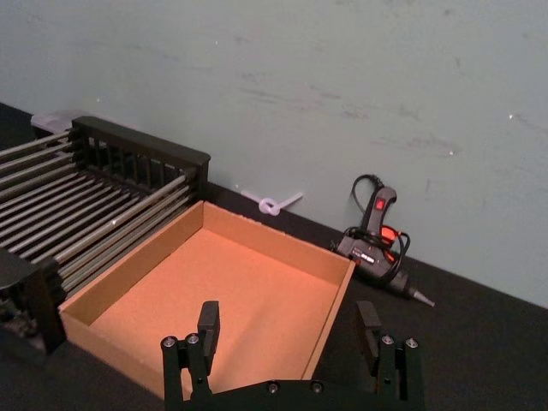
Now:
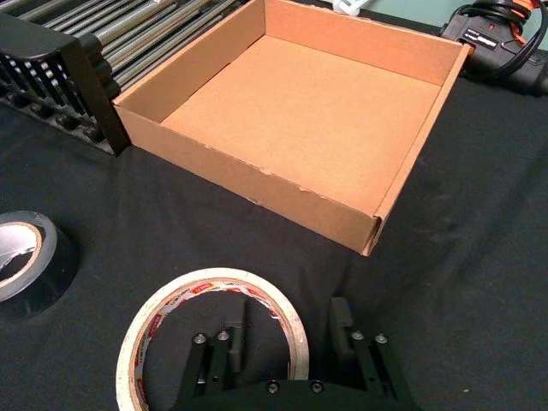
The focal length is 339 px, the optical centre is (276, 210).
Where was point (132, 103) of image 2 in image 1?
[75, 308]
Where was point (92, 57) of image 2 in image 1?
[47, 276]
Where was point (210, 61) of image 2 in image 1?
[151, 257]
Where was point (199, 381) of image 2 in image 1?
on the gripper
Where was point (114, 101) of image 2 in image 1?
[59, 307]
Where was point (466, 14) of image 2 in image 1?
[352, 235]
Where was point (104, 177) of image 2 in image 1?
[30, 378]
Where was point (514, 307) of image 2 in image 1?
out of view
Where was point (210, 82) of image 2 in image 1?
[149, 274]
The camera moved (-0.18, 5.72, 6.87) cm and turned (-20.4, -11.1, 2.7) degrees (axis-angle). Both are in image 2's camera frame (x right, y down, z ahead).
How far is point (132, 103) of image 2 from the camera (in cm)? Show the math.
Match in image 1: (75, 308)
Lens distortion: small
Without the rotation = (75, 308) rotated by (20.4, 11.1, -2.7) degrees = (163, 188)
Shift in y = 188 − 103 = 85 px
Pixels from centre = 188 − 210 = -22 px
Depth = (focal length × move down − pixels from centre × move ahead) / shift = (339 × 5.72 − (-22) × 6.87) / 85 = (1939.08 − (-151.14)) / 85 = 2090.22 / 85 = 24.6 cm
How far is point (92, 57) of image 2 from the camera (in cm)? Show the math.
Match in image 1: (47, 276)
Lens distortion: small
Without the rotation = (47, 276) rotated by (20.4, 11.1, -2.7) degrees = (135, 161)
Shift in y = 161 − 57 = 104 px
Pixels from centre = 161 − 210 = -49 px
Depth = (focal length × move down − pixels from centre × move ahead) / shift = (339 × 5.72 − (-49) × 6.87) / 104 = (1939.08 − (-336.63)) / 104 = 2275.71 / 104 = 21.9 cm
